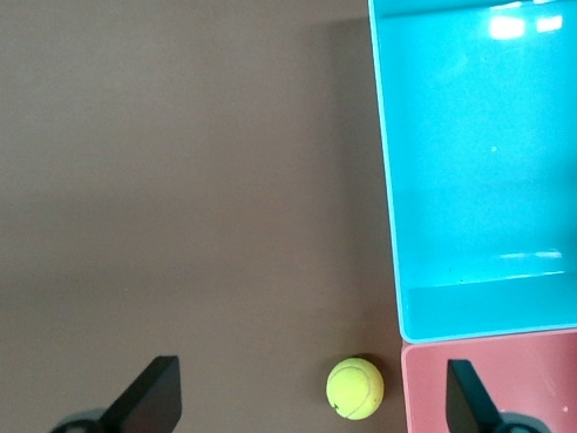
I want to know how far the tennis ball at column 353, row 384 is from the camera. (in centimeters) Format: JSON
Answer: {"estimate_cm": 50.3}
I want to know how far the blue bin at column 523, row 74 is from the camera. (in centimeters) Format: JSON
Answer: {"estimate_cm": 46.9}
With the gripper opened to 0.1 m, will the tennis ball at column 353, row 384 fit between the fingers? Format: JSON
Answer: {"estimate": true}
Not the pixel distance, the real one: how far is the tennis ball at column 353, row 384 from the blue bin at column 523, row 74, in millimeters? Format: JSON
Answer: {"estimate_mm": 380}
